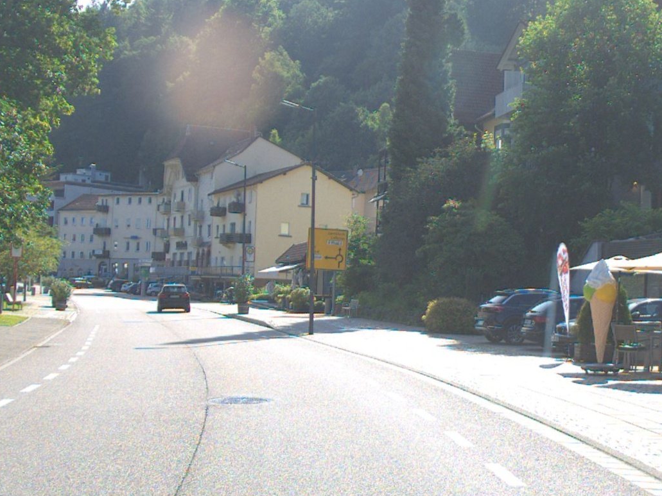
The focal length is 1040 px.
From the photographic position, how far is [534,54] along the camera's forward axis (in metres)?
42.1

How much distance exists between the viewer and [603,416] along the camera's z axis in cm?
1204

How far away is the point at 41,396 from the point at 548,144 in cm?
3082

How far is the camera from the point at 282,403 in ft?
43.6

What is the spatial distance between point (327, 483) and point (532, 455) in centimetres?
215

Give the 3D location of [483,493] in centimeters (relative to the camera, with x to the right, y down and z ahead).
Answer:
(111, 171, 747)

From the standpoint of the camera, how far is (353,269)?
55524mm

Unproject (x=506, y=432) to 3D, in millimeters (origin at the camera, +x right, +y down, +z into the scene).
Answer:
(1824, 1822, 10633)

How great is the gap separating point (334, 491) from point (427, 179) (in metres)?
37.5

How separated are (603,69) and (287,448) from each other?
32806mm

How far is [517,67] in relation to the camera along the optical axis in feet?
171

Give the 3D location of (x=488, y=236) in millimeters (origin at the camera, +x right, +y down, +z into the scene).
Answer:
(6096, -426, 39815)

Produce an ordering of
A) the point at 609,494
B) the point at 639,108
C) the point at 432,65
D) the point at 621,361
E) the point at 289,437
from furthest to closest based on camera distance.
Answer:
the point at 432,65
the point at 639,108
the point at 621,361
the point at 289,437
the point at 609,494

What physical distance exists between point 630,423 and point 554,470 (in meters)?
3.51

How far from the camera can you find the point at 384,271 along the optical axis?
51.1 meters

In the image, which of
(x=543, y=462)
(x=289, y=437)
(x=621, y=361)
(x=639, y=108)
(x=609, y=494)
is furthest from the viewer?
(x=639, y=108)

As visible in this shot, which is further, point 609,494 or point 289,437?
point 289,437

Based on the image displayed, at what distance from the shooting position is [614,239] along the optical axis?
33774mm

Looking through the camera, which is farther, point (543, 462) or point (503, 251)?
point (503, 251)

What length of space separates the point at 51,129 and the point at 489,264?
31029mm

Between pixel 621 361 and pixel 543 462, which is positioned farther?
pixel 621 361

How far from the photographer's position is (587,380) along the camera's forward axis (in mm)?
17215

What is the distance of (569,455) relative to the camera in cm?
916
